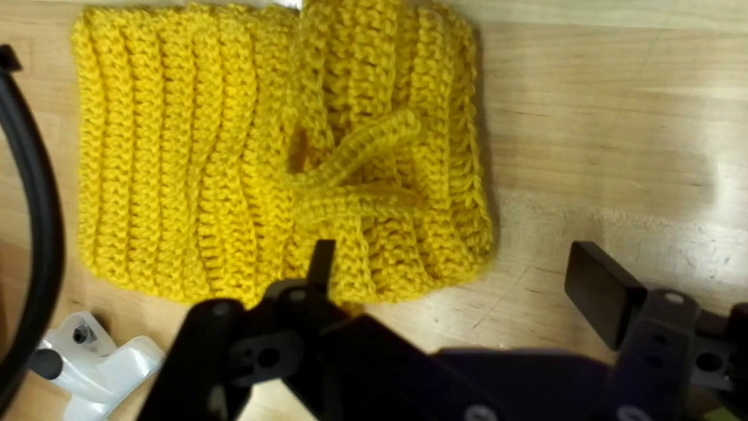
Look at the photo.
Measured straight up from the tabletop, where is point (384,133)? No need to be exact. 47 mm.
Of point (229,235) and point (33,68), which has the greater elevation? Point (229,235).
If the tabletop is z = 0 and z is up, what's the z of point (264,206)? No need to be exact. 18 mm.
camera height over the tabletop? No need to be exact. 219 mm.
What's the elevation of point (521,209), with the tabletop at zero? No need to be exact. 0 mm.
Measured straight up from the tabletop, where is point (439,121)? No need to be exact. 32 mm.
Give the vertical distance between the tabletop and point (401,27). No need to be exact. 40 mm.
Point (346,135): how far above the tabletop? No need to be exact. 45 mm.
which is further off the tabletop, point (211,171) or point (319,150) Point (319,150).
